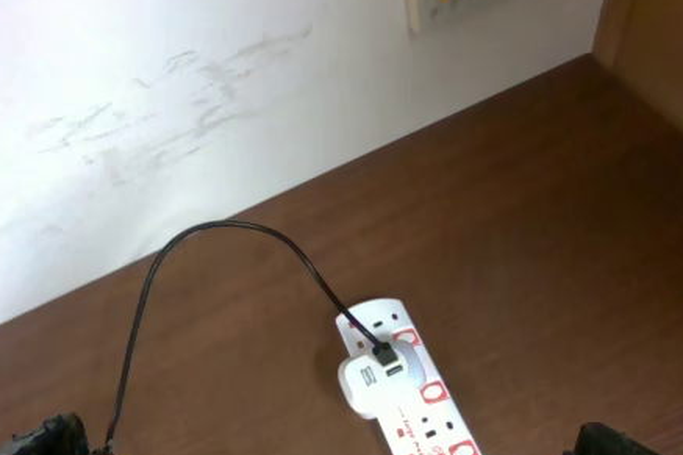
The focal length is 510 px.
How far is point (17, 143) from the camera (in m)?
0.436
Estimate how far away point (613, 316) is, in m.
0.460
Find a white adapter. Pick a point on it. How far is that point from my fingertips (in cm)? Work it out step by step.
Where the fingertips would meet: pixel (332, 444), depth ≈ 9.5 cm
White adapter: pixel (397, 394), depth ≈ 41.6 cm
Forward = object depth - fingertip depth = 41.6 - 9.5 = 32.1 cm
Right of the fingertips ≈ 5.3 cm
Down from the fingertips ≈ 7.7 cm
Distance = √(forward² + right² + down²) = √(32.1² + 5.3² + 7.7²) = 33.4 cm
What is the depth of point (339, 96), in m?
0.532
